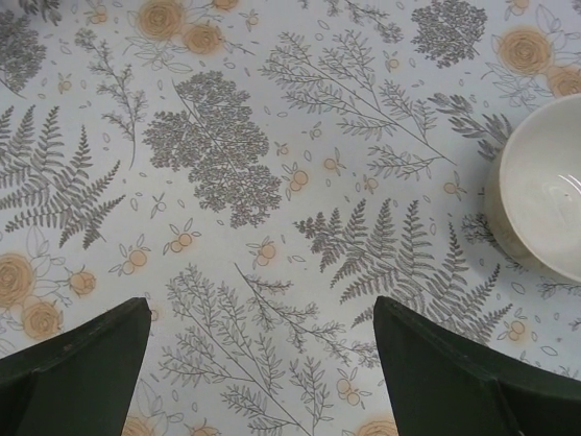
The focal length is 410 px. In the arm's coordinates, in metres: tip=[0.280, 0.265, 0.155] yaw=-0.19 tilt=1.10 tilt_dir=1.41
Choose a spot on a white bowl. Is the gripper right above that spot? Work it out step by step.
White bowl: pixel (540, 195)
Where the gripper would land: (274, 327)
Gap right in the image ≈ 0.184 m
Gap up in the image ≈ 0.088 m
Image right, in the arm's axes = (cos(yaw), sin(yaw)) = (cos(-0.19), sin(-0.19)) = (0.982, -0.189)
Image up, in the arm's axes = (-sin(yaw), cos(yaw)) = (0.189, 0.982)
Move = gap right × image right + gap up × image up = 0.184 × (0.982, -0.189) + 0.088 × (0.189, 0.982) = (0.197, 0.052) m
Goal = tip + move = (0.280, 0.265) + (0.197, 0.052) = (0.477, 0.317) m
Length of the move = √(0.197² + 0.052²) = 0.204 m
Lined up (within 0.02 m)? 0.204 ≥ 0.02, so no
